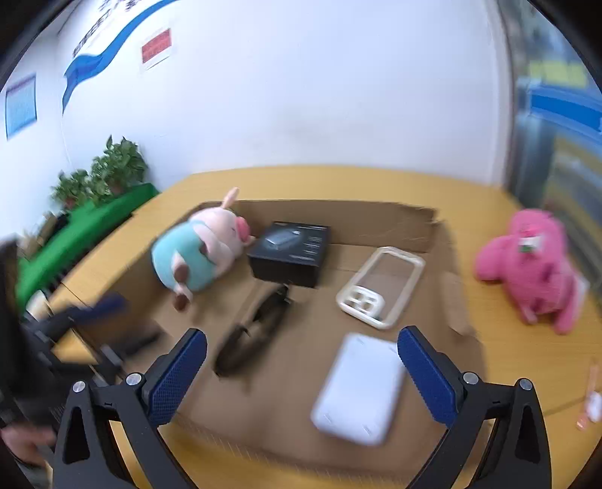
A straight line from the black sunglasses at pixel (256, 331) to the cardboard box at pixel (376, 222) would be 24.2 cm long.
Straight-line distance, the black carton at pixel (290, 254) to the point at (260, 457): 24.7 cm.
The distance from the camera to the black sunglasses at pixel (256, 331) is 26.7 cm.
